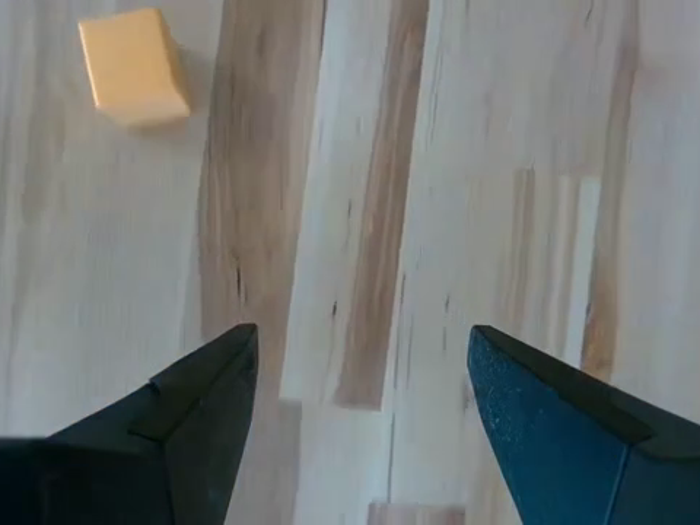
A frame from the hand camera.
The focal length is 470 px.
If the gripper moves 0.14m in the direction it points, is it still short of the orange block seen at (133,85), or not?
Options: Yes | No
No

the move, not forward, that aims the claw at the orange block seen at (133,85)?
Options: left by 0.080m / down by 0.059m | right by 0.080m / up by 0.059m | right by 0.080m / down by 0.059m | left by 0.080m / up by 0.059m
left by 0.080m / up by 0.059m

